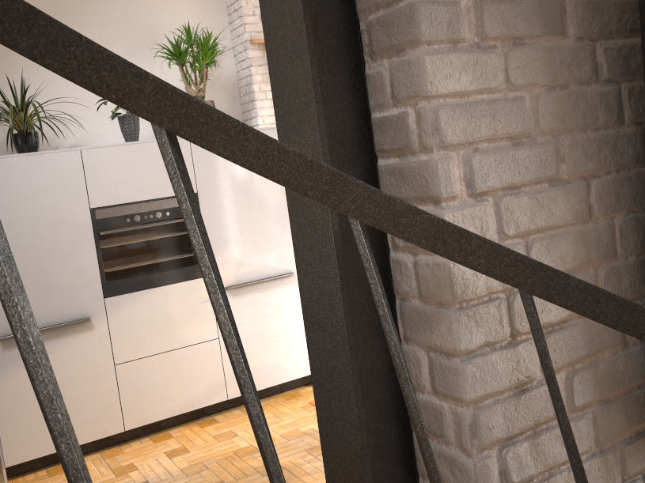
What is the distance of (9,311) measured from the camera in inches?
23.7

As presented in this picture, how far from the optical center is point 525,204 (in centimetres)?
104

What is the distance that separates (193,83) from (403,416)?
14.8 ft

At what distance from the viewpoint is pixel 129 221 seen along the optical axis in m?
4.66

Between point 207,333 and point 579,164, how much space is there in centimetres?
414

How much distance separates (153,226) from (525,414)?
399 centimetres

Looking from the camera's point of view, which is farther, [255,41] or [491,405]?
[255,41]

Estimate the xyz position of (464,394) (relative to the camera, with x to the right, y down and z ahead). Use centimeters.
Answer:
(20, 21, 99)

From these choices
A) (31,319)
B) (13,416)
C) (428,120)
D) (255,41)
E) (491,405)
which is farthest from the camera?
(255,41)

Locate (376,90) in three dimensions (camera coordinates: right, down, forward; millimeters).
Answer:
(80, -225, 1034)

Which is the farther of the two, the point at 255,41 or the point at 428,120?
the point at 255,41

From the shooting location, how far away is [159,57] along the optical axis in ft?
18.1

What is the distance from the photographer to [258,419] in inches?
30.1

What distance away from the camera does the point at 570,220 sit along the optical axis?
42.6 inches

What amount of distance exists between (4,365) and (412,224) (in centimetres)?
412

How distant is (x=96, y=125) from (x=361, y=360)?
4.69m

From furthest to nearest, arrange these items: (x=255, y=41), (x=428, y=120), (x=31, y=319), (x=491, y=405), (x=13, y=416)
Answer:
1. (x=255, y=41)
2. (x=13, y=416)
3. (x=491, y=405)
4. (x=428, y=120)
5. (x=31, y=319)

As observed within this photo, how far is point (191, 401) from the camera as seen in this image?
16.2 ft

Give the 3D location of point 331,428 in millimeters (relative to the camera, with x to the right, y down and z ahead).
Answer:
(13, 289, 1106)

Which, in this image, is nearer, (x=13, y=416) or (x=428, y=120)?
(x=428, y=120)

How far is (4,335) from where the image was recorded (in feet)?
14.2

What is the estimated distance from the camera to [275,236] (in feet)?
17.1

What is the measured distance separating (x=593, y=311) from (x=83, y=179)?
409 centimetres
